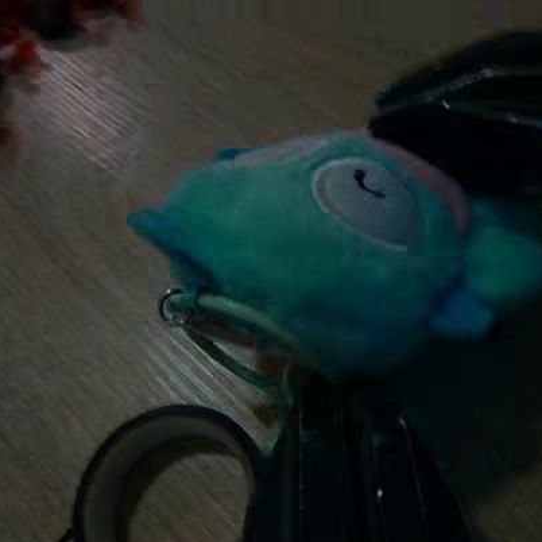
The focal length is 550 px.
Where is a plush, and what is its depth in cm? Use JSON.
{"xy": [326, 255], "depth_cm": 9.6}
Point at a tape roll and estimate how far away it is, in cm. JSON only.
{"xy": [158, 503], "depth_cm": 13.1}
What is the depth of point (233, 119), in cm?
19.2
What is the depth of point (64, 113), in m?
0.209
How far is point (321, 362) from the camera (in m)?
0.099
